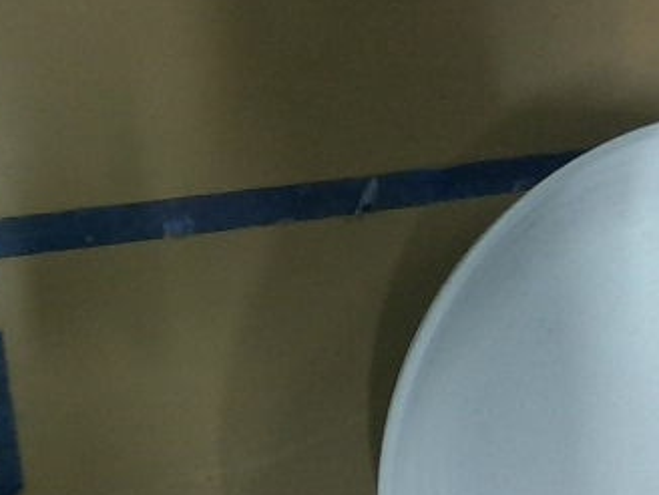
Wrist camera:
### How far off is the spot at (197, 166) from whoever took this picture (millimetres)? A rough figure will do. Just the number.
264

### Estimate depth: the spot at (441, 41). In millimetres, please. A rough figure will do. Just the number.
278

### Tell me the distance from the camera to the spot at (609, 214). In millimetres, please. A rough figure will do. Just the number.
283

